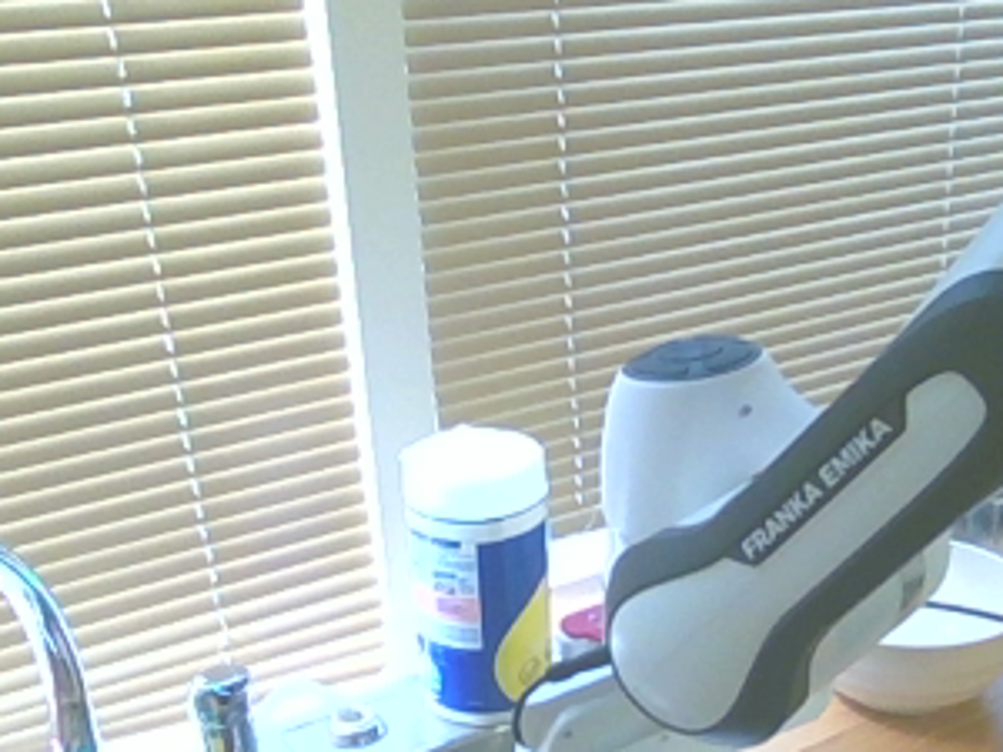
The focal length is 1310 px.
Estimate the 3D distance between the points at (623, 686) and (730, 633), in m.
0.185
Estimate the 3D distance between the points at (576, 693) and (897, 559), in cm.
25.7
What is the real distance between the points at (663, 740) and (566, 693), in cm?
7.0
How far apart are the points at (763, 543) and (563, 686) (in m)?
0.217
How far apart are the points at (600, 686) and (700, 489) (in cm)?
13.3
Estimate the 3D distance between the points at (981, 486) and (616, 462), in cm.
22.7
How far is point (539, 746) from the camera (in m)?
0.694
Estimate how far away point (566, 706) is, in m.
0.688
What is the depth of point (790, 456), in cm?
49.1
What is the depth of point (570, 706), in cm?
68.8
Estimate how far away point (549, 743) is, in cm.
68.8
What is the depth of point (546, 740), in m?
0.688
